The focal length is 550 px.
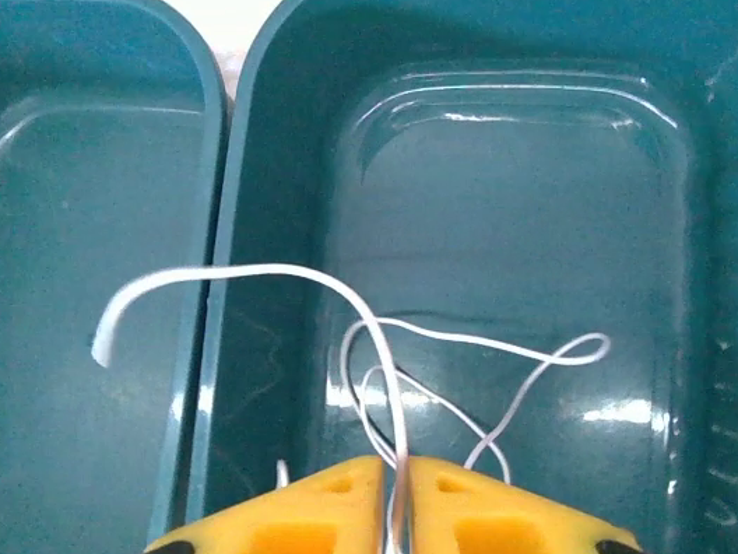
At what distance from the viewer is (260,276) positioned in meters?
0.182

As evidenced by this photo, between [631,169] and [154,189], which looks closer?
[631,169]

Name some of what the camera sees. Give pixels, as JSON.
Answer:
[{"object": "white cable", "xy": [246, 267]}]

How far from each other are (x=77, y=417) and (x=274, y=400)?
4.05 inches

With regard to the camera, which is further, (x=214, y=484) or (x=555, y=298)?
(x=555, y=298)

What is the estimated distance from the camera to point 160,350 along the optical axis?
23.4 centimetres

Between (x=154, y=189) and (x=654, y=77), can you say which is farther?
(x=154, y=189)

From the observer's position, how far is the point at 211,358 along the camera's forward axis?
0.533 ft

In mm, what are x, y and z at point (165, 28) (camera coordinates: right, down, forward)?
(-67, -82, 183)

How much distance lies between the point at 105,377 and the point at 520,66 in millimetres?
212

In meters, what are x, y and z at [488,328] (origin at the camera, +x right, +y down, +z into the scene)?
(0.045, 0.019, 0.206)

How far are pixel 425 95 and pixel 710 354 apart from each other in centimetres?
13.9

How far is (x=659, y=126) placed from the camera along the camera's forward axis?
196 millimetres

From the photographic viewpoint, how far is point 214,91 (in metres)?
0.172

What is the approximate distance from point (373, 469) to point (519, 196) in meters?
0.150

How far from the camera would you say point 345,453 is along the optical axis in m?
0.212

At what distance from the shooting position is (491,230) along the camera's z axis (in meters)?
0.210

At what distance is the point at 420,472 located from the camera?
8.2cm
